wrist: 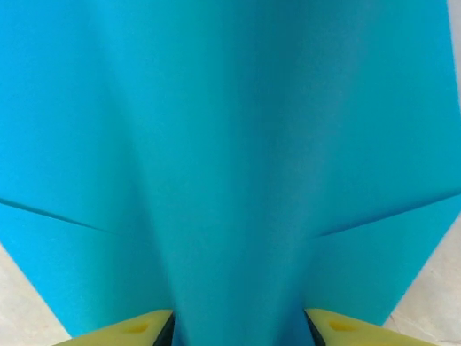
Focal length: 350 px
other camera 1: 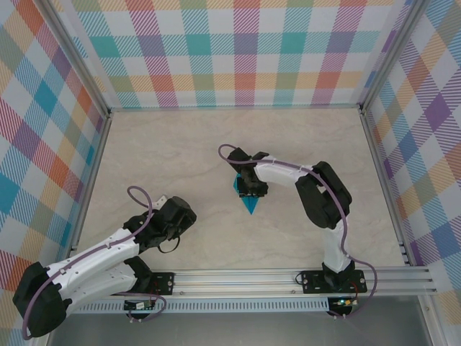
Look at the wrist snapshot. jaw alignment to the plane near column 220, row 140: Left by 0.4cm, up by 5.1cm.
